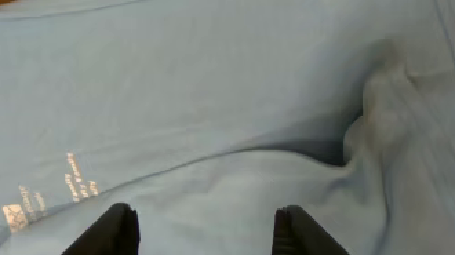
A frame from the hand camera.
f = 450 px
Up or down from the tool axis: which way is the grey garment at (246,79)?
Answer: down
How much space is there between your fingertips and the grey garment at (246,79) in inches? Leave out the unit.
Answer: 7.4
